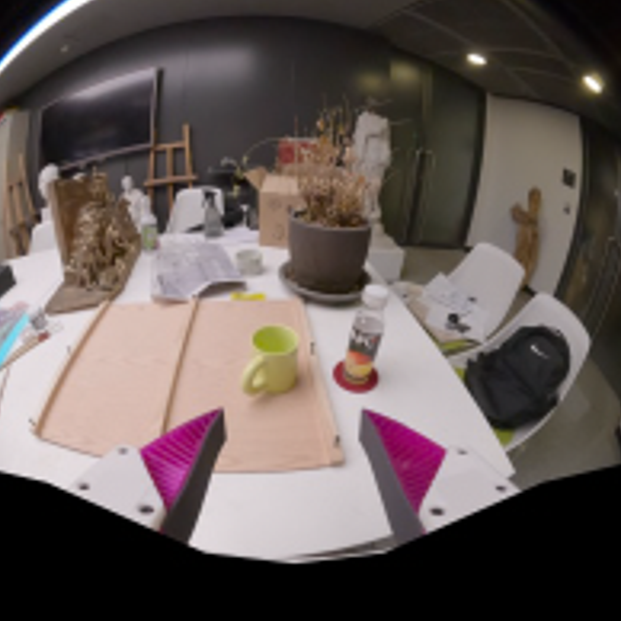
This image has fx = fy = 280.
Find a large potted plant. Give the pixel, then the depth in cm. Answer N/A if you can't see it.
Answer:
(331, 241), 65.7cm
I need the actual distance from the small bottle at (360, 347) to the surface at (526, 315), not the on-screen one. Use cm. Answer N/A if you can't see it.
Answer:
92.7cm
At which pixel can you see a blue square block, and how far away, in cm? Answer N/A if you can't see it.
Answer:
N/A
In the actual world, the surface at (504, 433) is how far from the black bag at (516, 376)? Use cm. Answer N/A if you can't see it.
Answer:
20.0cm
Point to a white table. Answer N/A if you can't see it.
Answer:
(417, 385)
